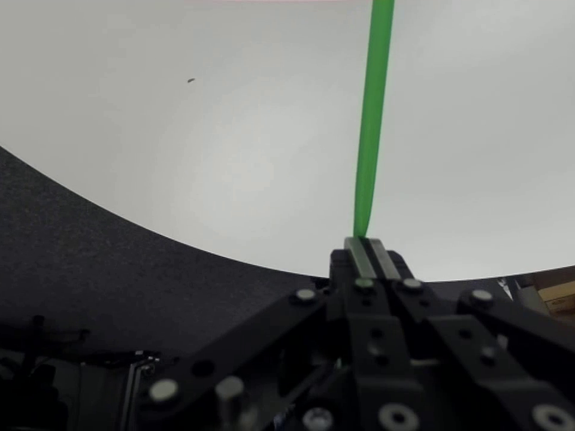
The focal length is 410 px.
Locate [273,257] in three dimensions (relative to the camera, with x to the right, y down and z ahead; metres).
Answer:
(-0.022, 0.064, 0.625)

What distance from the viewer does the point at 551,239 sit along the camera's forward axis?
60.8cm

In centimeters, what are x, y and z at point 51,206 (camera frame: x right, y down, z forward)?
(-101.9, -3.8, 175.7)

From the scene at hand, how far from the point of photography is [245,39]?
1.082 ft

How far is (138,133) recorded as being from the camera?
0.410m

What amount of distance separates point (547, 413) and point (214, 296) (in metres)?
2.601

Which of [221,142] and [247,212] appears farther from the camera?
[247,212]

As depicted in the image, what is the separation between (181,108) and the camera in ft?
1.260

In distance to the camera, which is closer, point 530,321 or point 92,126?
point 530,321

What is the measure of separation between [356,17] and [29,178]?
1666 mm

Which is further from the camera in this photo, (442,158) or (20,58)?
(442,158)

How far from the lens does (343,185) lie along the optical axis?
48.8cm

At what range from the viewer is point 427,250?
0.622m

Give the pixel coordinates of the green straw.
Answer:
(375, 108)

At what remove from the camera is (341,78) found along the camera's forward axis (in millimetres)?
364

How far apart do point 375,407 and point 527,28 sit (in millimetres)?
362

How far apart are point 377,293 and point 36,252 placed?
7.651 ft

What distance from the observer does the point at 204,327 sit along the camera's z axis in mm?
3031
